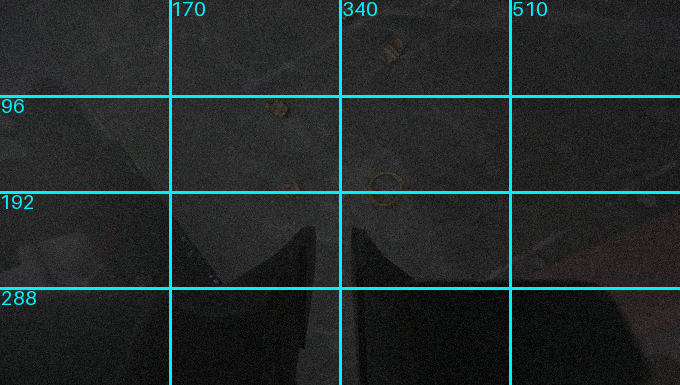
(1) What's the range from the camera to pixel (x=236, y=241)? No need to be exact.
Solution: The depth is 264 mm.
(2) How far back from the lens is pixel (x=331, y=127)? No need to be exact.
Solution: I'd estimate 225 mm.
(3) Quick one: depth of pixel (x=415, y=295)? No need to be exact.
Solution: Its depth is about 34 mm.
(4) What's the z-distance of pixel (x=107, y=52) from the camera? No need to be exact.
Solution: Depth: 276 mm.
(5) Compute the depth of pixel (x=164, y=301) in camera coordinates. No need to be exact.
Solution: Pixel (x=164, y=301) sits about 35 mm away.
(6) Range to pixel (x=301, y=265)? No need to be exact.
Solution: It's roughly 110 mm from the lens.
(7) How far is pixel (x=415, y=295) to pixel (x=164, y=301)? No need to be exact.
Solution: My estimate is 25 mm.
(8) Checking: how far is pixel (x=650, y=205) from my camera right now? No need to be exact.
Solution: I'd say 177 mm.
